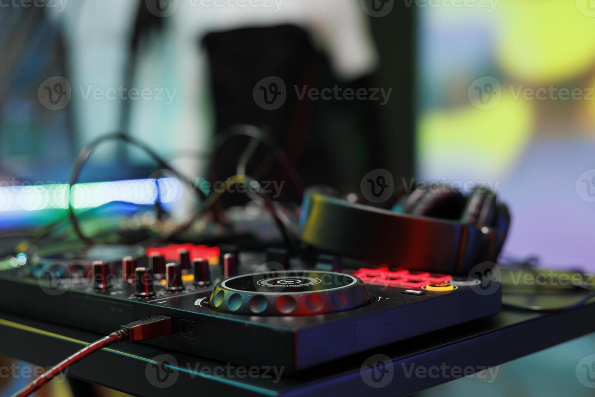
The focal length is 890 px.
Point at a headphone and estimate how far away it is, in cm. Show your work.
Pixel: (409, 228)
Endpoints: (300, 226), (507, 231)
Size in the image = √((507 - 300)² + (231 - 226)²) = 207 px
Physical size ≈ 20.3 cm
Distance = focal length × physical size / size in the image = 890 × 20.3 / 207 = 87.3 cm
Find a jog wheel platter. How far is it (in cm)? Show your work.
Pixel: (290, 293)
Endpoints: (211, 295), (367, 290)
Size in the image = √((367 - 211)² + (295 - 290)²) = 156 px
Physical size ≈ 12.6 cm
Distance = focal length × physical size / size in the image = 890 × 12.6 / 156 = 71.9 cm
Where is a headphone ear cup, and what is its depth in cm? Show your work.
Pixel: (435, 203)
Endpoints: (406, 203), (464, 203)
Size in the image = 464 - 406 = 58 px
Physical size ≈ 6.3 cm
Distance = focal length × physical size / size in the image = 890 × 6.3 / 58 = 96.7 cm
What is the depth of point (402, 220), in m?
0.854
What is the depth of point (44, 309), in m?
0.872
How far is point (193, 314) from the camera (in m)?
0.723
